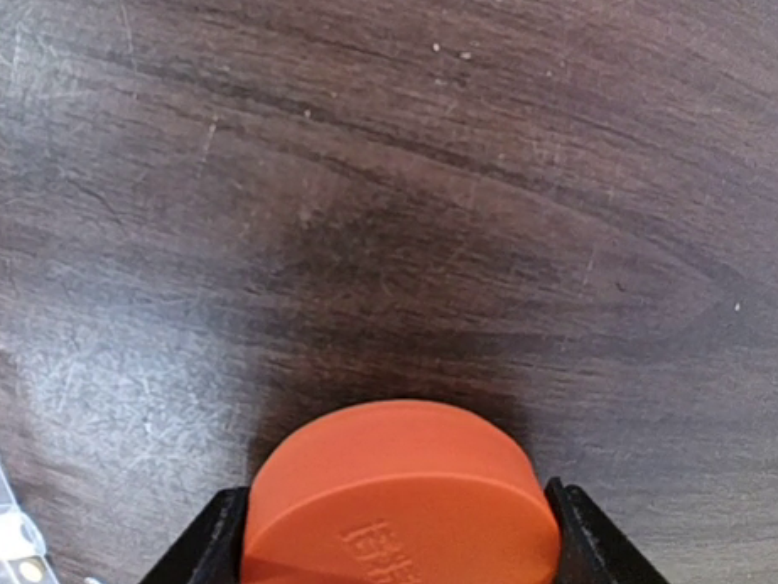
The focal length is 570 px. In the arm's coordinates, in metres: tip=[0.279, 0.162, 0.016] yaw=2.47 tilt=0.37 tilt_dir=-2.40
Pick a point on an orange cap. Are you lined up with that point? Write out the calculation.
Orange cap: pixel (395, 510)
Going straight down, the gripper lands at: (400, 518)
Error right in the picture ≈ -0.002 m
Error up in the picture ≈ 0.015 m
Picture right, in the arm's axes = (cos(yaw), sin(yaw)) = (cos(2.47), sin(2.47)) = (-0.783, 0.622)
Picture up, in the arm's axes = (-sin(yaw), cos(yaw)) = (-0.622, -0.783)
Move = error right * picture right + error up * picture up = -0.002 * (-0.783, 0.622) + 0.015 * (-0.622, -0.783) = (-0.008, -0.013) m
Goal = tip + move = (0.279, 0.162) + (-0.008, -0.013) = (0.271, 0.149) m
Distance to move = sqrt((-0.008)^2 + (-0.013)^2) = 0.015 m
Lined up (within 0.02 m)? 0.015 < 0.02, so yes
